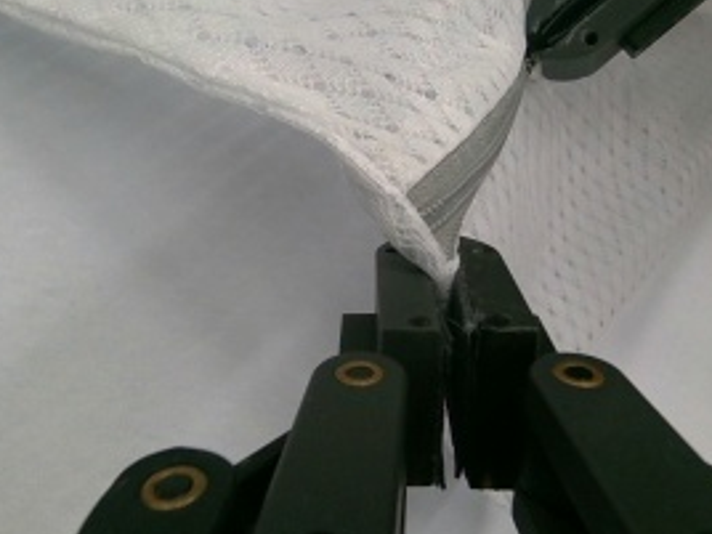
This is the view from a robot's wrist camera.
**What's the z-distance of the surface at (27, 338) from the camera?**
About 11.7 cm.

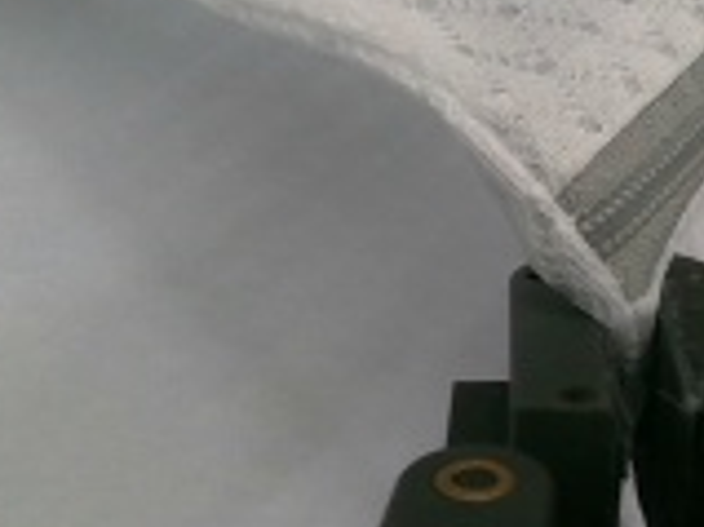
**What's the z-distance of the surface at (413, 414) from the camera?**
About 13.1 cm.

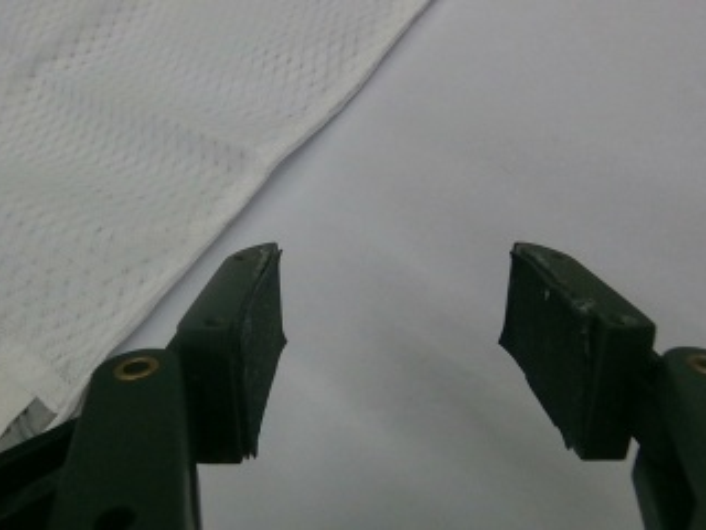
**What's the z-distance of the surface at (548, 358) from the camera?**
About 8.2 cm.

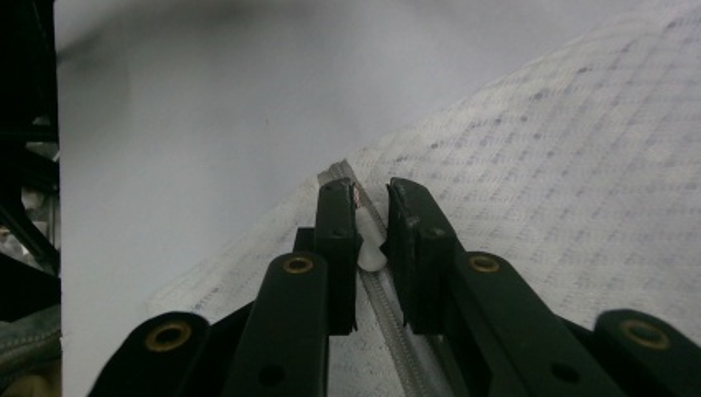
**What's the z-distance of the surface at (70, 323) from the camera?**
About 13.9 cm.

